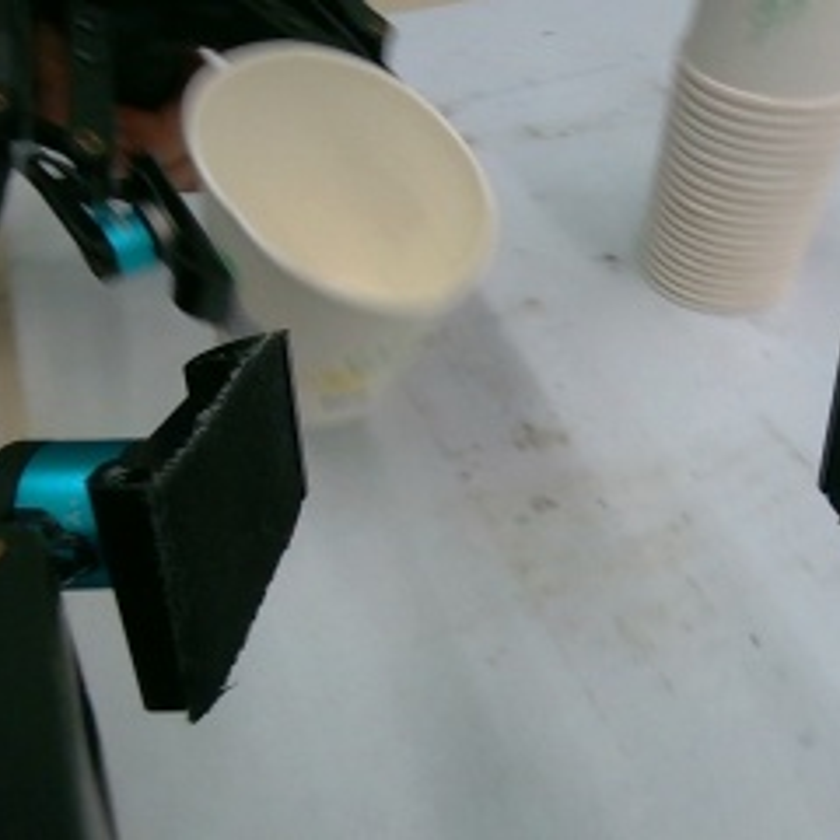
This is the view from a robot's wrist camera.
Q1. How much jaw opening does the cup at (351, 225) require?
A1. It measures about 8.1 centimeters.

